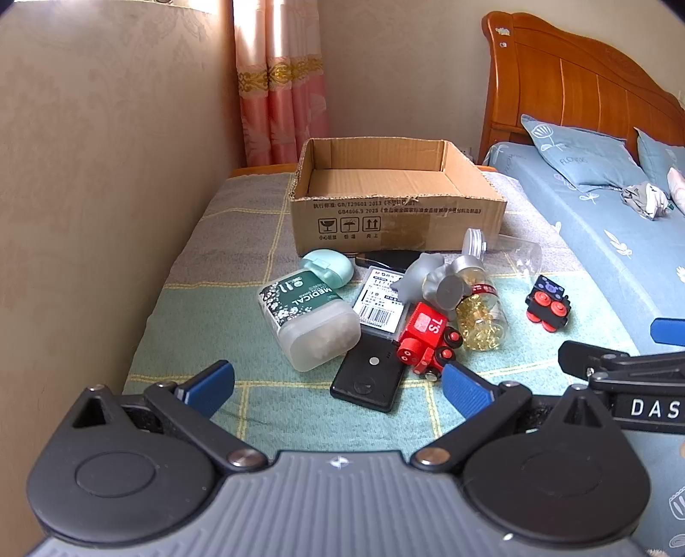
**camera distance: the surface at (213, 457) less than the surface at (96, 336)? True or false?**
true

**distance from the surface at (77, 232) to the surface at (137, 97) in cm?**
roughly 19.6 cm

**distance camera the surface at (381, 440)
(in cm)**
roughly 21.8 cm

**Tell me if the surface at (165, 202) is nearer to the camera than 20 cm. True or false?**
false

**In this picture, how far from the camera is the surface at (77, 232) in cm?**
roughly 21.8 cm

